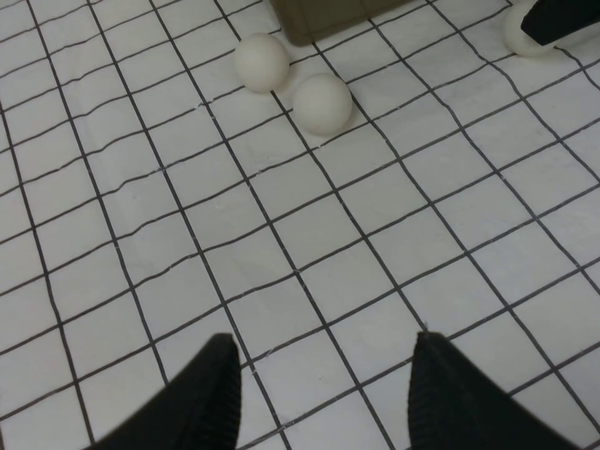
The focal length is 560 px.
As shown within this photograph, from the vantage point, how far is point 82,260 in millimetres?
372

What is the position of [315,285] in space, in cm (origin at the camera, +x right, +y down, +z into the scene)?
(0.9, 3.7, 34.2)

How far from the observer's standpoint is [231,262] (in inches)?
14.04

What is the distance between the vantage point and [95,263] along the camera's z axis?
370 mm

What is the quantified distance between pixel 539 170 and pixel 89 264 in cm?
29.6

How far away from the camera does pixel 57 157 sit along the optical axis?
0.418 m

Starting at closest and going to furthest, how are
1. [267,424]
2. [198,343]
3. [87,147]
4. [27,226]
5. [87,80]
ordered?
1. [267,424]
2. [198,343]
3. [27,226]
4. [87,147]
5. [87,80]

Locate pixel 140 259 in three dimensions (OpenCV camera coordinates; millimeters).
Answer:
(-103, 22, 367)

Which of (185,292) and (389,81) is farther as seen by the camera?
(389,81)

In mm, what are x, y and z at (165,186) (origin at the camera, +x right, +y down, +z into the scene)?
(-93, -27, 392)

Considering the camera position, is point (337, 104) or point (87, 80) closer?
point (337, 104)

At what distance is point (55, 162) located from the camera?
16.35 inches

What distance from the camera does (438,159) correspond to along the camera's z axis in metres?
0.374

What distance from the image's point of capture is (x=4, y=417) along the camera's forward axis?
327 mm

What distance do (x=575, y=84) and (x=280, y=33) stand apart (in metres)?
0.221

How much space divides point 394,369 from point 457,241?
8.9 centimetres

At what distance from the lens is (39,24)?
0.492 meters

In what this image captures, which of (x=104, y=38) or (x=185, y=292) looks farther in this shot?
(x=104, y=38)

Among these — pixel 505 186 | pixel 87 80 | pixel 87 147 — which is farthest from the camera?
pixel 87 80

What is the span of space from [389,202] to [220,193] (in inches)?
4.47

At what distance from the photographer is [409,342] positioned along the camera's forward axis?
0.318 m

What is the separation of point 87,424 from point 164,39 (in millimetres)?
300

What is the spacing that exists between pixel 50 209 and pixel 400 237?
0.241 metres
